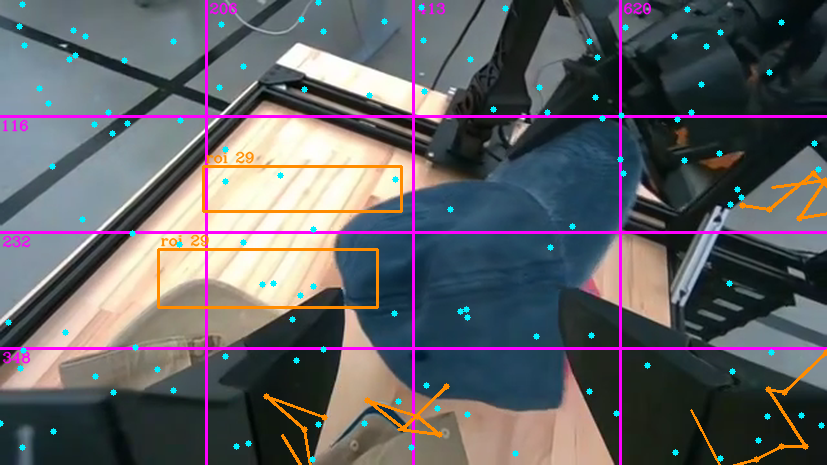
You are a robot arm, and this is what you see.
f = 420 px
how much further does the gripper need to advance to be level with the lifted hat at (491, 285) Roughly 102 mm.
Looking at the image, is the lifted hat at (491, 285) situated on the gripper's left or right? Right.
